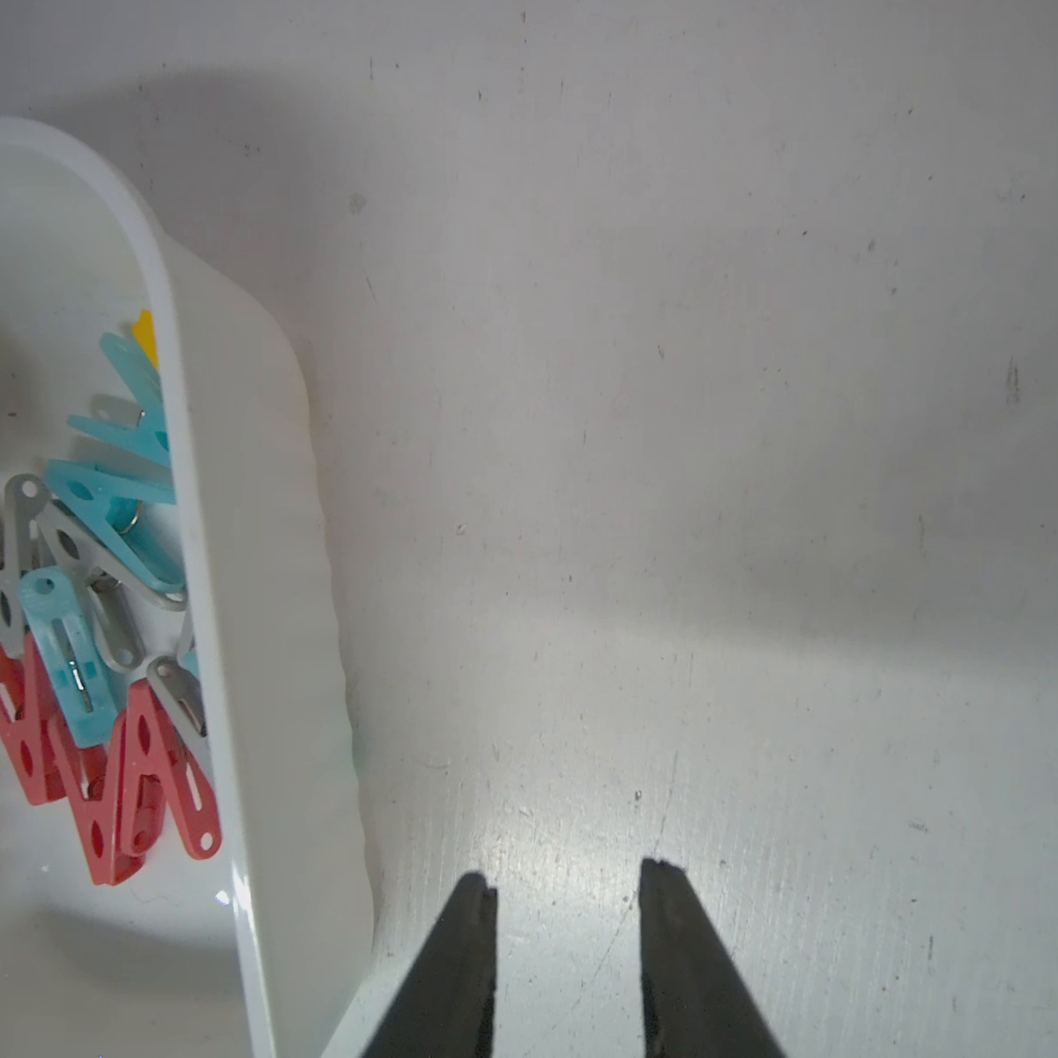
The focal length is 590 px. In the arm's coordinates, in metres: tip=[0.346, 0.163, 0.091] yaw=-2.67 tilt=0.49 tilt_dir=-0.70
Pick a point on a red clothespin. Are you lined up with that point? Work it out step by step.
Red clothespin: at (15, 689)
Spot straight below the gripper: (573, 728)
Offset right in the image: about -0.185 m
Offset up in the image: about 0.000 m
Image right, in the arm's axes = (cos(yaw), sin(yaw)) = (cos(-2.67), sin(-2.67)) = (-0.891, -0.454)
Image up, in the arm's axes = (-sin(yaw), cos(yaw)) = (0.454, -0.891)
Move = offset right * image right + offset up * image up = -0.185 * (-0.891, -0.454) + 0.000 * (0.454, -0.891) = (0.165, 0.084) m
New position = tip + move = (0.346, 0.163) + (0.165, 0.084) = (0.511, 0.247) m
Length of the move = sqrt(0.165^2 + 0.084^2) = 0.185 m
Lined up (within 0.02 m)? 0.185 >= 0.02, so no
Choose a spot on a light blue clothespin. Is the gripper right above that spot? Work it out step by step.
Light blue clothespin: at (50, 600)
Spot straight below the gripper: (573, 728)
Offset right in the image: about -0.158 m
Offset up in the image: about 0.030 m
Image right, in the arm's axes = (cos(yaw), sin(yaw)) = (cos(-2.67), sin(-2.67)) = (-0.891, -0.454)
Image up, in the arm's axes = (-sin(yaw), cos(yaw)) = (0.454, -0.891)
Move = offset right * image right + offset up * image up = -0.158 * (-0.891, -0.454) + 0.030 * (0.454, -0.891) = (0.154, 0.045) m
New position = tip + move = (0.346, 0.163) + (0.154, 0.045) = (0.500, 0.208) m
Length of the move = sqrt(0.154^2 + 0.045^2) = 0.160 m
Lined up (within 0.02 m)? 0.160 >= 0.02, so no
